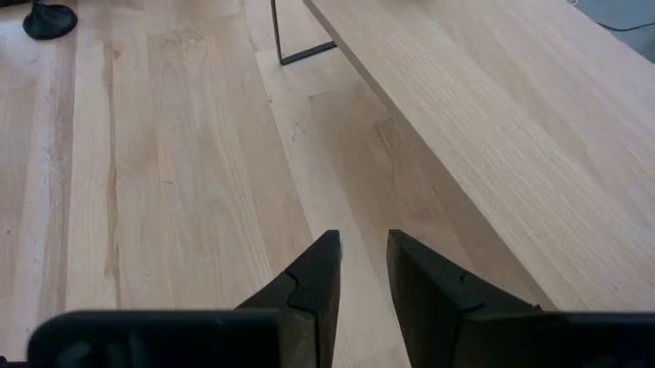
Q: what depth is the point at [237, 236] at
Roughly is fine.
A: ~13 inches.
Q: Please give distance of the point at [110, 129] from the point at [12, 183]. Roughly is fine.
A: ~4 inches.
Q: I'm trying to figure out if the point at [12, 183] or the point at [132, 84] is closer to the camera. Which?
A: The point at [12, 183].
Q: Say the depth of the point at [407, 303]. Roughly is fine.
A: ~3 inches.
